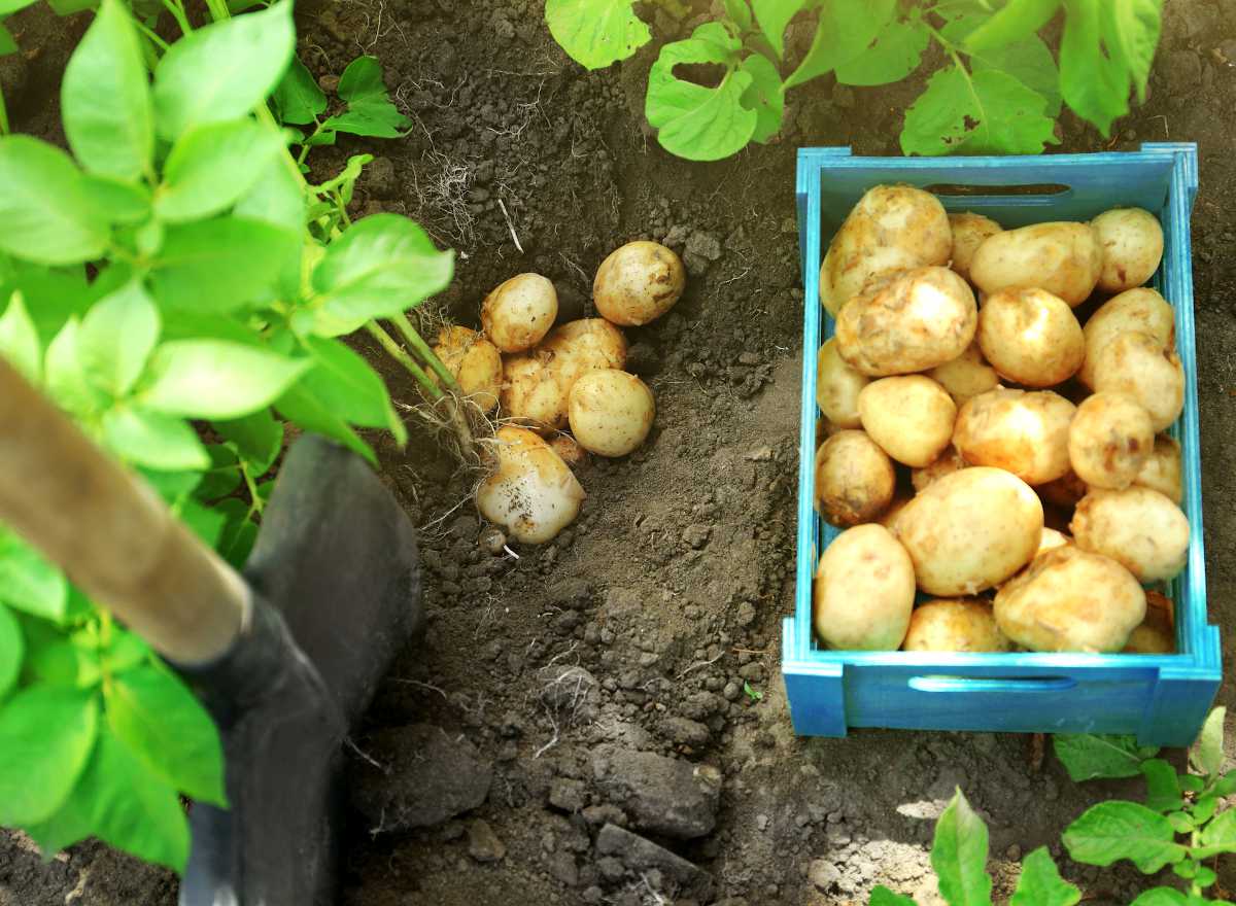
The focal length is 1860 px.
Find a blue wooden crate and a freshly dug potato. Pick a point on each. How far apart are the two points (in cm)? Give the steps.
Blue wooden crate: at (1008, 677), depth ≈ 108.4 cm
Freshly dug potato: at (1070, 603), depth ≈ 105.4 cm
Offset across the image ≈ 5.4 cm
Depth offset = 108.4 − 105.4 = 3.0 cm
Distance = √(offset across the image² + depth offset²) = √(5.4² + 3.0²) = 6.2 cm
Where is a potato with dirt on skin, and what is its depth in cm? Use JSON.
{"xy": [907, 322], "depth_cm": 111.3}
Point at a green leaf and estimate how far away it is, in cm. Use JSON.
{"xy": [1123, 837], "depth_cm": 106.4}
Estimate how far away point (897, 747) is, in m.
1.172
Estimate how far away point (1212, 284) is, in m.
1.279
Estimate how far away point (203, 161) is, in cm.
89.0
